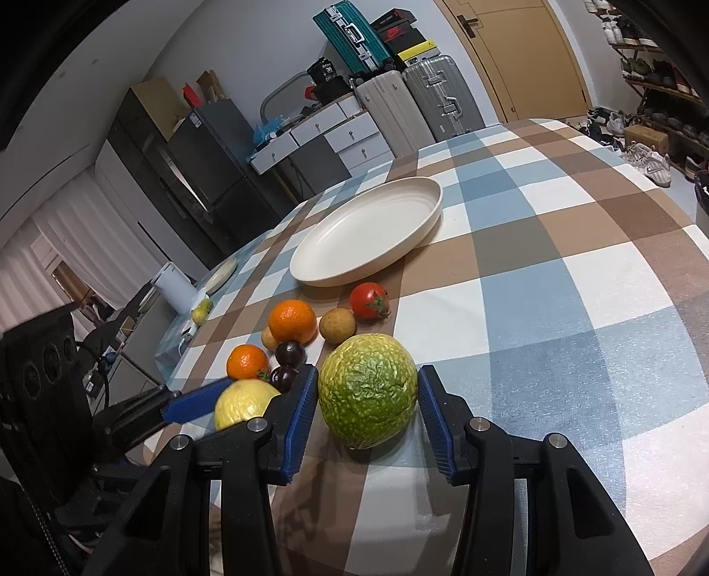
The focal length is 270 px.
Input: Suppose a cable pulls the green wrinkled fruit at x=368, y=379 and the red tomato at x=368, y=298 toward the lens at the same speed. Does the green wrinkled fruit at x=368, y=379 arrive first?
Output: Yes
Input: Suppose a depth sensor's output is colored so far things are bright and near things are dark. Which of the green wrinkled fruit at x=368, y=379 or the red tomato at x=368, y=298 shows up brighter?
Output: The red tomato
